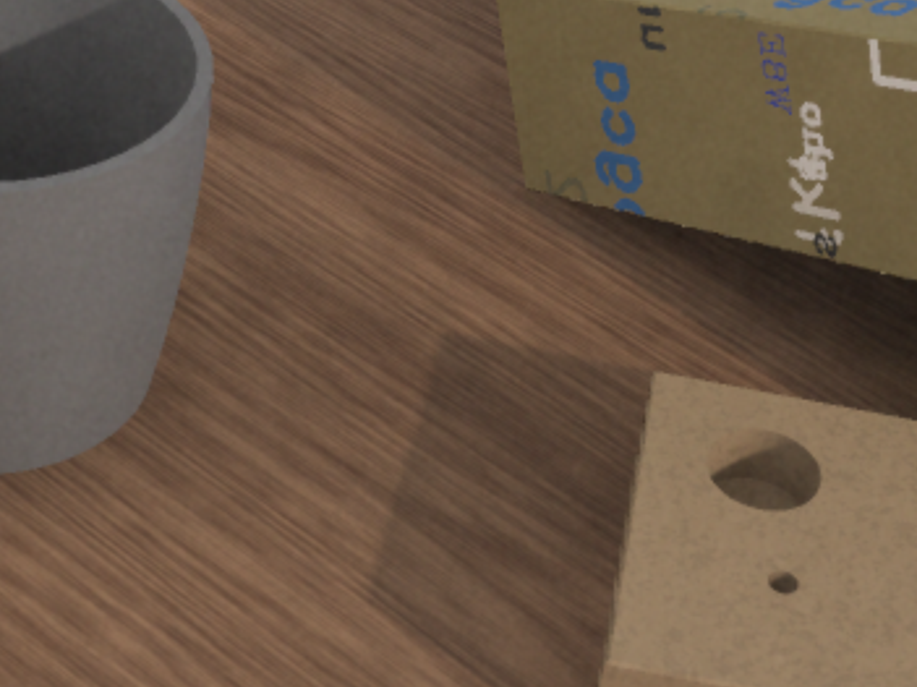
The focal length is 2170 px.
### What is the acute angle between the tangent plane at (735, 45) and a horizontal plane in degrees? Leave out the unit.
90

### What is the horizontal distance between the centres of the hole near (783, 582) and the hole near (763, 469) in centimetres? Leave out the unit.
2.3

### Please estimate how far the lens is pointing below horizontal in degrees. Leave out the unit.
40

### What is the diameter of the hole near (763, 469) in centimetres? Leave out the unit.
1.8

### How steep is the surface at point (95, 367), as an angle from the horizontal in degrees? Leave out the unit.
81

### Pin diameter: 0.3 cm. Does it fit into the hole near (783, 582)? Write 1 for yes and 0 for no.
1

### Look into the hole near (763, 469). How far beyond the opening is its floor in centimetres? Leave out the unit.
1.1

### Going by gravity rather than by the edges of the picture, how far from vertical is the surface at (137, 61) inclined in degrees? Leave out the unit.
4

